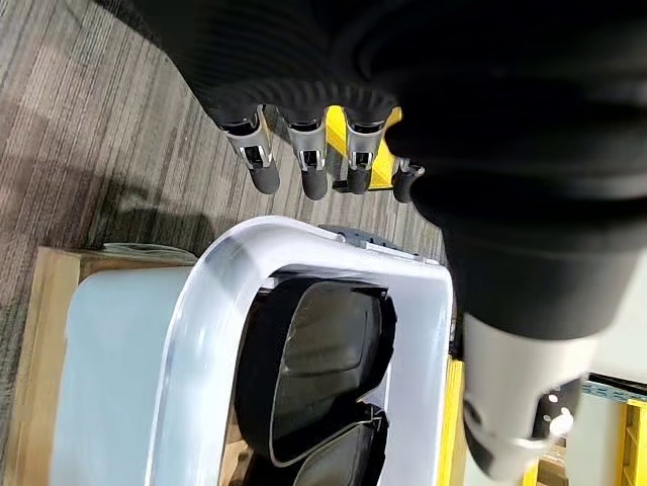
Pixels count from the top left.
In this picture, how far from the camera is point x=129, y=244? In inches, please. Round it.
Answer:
20 in
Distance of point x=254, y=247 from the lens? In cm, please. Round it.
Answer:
15 cm
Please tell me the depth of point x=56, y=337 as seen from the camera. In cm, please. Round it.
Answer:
34 cm
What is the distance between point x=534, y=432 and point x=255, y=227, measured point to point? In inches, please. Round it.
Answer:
5 in
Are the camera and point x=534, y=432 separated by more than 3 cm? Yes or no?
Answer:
Yes
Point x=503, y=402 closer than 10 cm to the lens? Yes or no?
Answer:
Yes
